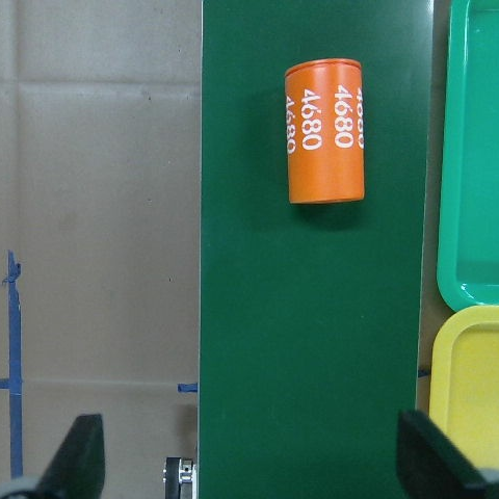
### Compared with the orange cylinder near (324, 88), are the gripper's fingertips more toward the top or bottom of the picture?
Bottom.

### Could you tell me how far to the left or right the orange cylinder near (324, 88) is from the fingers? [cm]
Right: 5.5 centimetres.

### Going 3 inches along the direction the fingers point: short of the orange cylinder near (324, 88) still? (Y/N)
Y.

